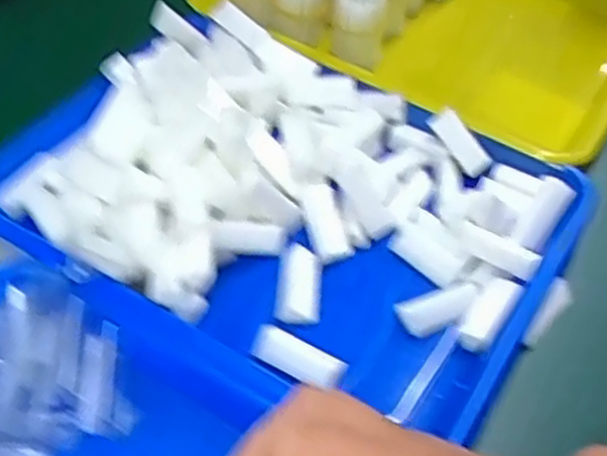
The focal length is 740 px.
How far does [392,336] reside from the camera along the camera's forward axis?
0.42m

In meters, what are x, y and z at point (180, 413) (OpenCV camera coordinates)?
(-0.062, 0.094, 0.379)

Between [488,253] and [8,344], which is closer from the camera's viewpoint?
[8,344]

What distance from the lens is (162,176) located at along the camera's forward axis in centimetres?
44.7

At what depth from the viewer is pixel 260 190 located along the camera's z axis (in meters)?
0.45

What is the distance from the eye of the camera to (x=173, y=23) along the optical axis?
54.4 centimetres

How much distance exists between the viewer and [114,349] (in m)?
0.39

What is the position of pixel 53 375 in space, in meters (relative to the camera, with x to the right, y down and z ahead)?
(-0.126, 0.075, 0.377)

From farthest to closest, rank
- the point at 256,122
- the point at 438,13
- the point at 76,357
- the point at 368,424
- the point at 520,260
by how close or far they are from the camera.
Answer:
the point at 438,13
the point at 256,122
the point at 520,260
the point at 76,357
the point at 368,424

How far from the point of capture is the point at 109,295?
405 mm

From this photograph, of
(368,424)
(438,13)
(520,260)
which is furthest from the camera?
(438,13)

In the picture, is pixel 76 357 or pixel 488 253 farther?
pixel 488 253

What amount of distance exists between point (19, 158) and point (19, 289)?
111 millimetres

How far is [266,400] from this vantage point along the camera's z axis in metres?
0.37

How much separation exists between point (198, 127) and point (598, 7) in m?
0.39

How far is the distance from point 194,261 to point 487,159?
20.9cm

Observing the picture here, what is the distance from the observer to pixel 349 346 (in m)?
0.41

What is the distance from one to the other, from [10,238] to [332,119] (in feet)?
0.74

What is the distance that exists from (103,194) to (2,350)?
0.375ft

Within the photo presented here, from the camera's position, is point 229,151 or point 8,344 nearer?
point 8,344

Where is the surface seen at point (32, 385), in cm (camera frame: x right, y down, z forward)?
(-13.5, 7.9, 37.4)

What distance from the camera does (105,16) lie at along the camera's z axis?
1.47 meters

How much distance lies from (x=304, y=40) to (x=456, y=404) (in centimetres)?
30.5
